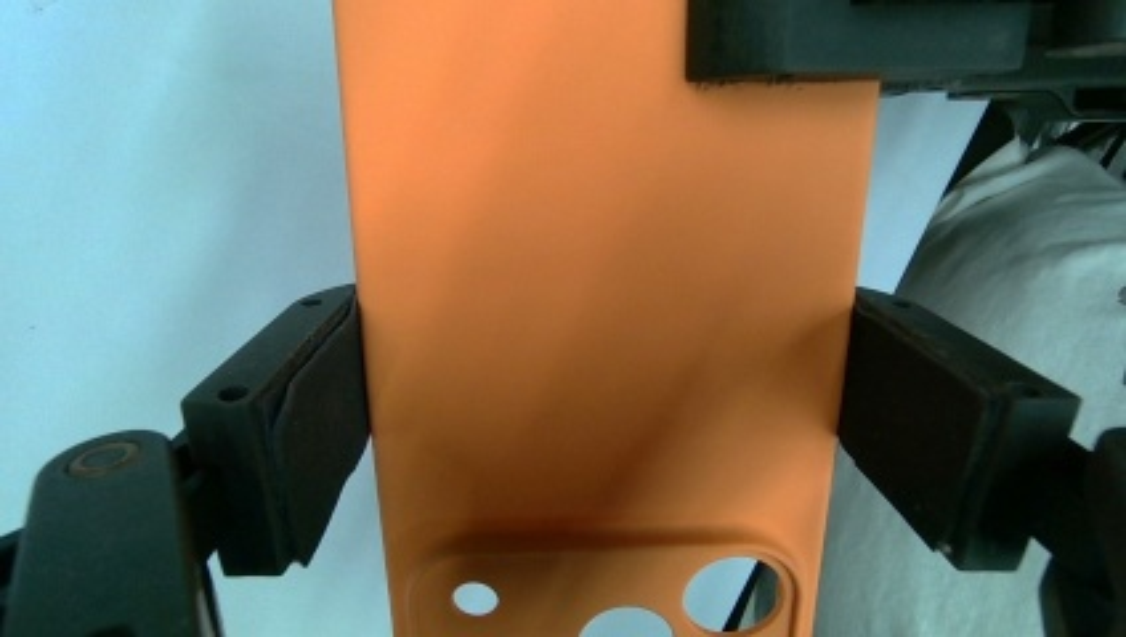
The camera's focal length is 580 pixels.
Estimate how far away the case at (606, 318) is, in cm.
8.5
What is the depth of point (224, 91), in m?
0.139
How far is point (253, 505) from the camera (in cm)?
6.6
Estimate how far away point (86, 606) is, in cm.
4.4
